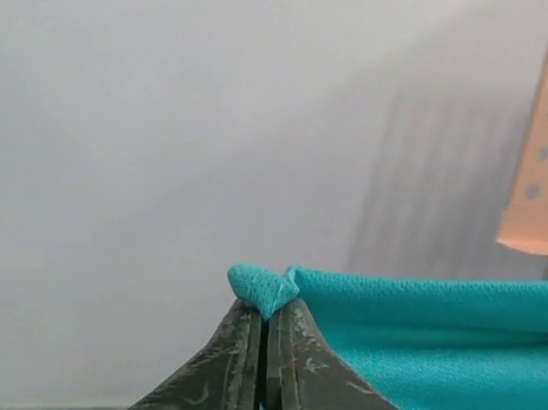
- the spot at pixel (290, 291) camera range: 5 inches
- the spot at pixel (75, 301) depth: 32 inches
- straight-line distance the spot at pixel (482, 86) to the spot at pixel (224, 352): 35 inches
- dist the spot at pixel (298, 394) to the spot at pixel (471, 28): 34 inches
